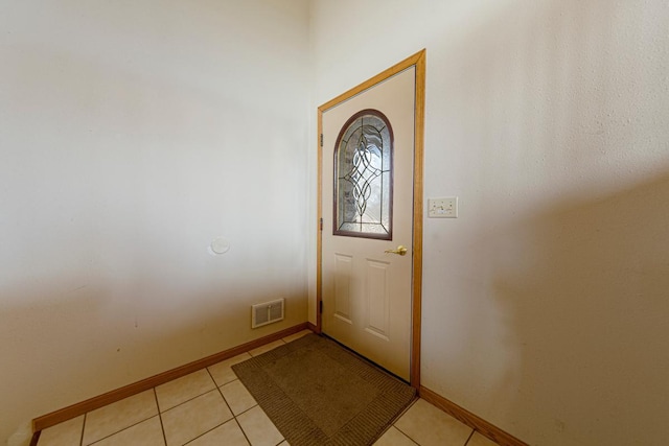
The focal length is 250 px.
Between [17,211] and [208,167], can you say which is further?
[208,167]

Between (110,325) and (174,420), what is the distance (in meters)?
0.65

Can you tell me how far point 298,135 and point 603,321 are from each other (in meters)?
2.17

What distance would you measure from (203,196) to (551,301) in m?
2.02

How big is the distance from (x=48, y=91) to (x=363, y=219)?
1875mm

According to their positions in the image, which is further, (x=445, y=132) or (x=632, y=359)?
(x=445, y=132)

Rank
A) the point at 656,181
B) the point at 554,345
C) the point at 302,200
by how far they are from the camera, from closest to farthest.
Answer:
the point at 656,181, the point at 554,345, the point at 302,200

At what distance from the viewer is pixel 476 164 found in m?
1.26

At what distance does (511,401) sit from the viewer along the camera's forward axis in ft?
3.88

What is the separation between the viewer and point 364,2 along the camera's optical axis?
5.83ft

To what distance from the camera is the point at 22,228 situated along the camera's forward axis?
1.22 meters

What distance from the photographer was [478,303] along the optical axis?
1.28m

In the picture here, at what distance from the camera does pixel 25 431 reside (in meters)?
1.23

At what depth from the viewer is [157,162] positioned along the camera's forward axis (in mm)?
1562

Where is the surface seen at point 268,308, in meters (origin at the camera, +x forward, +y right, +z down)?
(2.08, -0.55, 0.71)

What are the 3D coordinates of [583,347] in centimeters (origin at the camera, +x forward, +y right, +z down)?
(100, 99, 50)

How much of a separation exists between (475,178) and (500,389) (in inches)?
41.0

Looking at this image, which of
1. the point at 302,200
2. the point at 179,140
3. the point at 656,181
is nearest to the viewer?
the point at 656,181

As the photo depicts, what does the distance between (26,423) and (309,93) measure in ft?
9.01

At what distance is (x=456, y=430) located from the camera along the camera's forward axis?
1.28 meters

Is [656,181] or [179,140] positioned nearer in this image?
[656,181]

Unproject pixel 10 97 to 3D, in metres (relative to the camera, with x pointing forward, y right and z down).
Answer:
(1.19, -1.54, -0.60)

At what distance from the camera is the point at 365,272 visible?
73.0 inches
